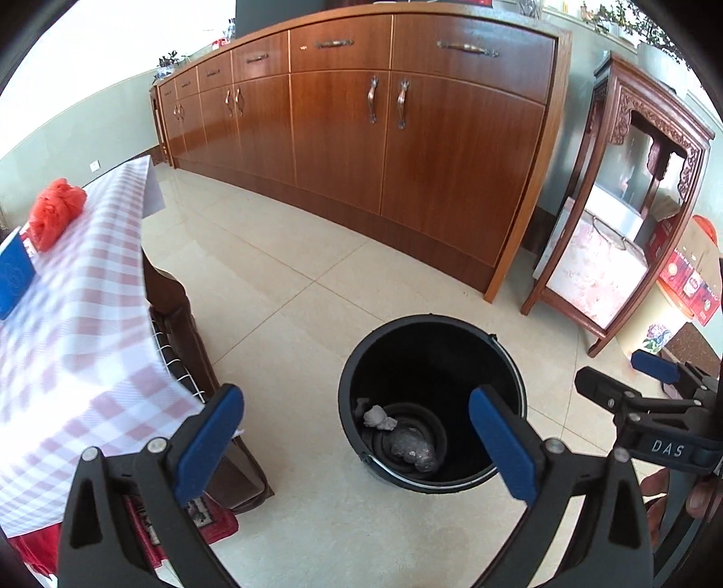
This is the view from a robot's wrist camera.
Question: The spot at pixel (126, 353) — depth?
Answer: 93 mm

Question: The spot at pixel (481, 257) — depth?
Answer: 693 mm

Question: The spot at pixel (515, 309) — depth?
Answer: 735 mm

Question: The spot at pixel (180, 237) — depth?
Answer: 955 mm

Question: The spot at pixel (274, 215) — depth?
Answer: 1040 mm

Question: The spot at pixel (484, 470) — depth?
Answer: 240 mm

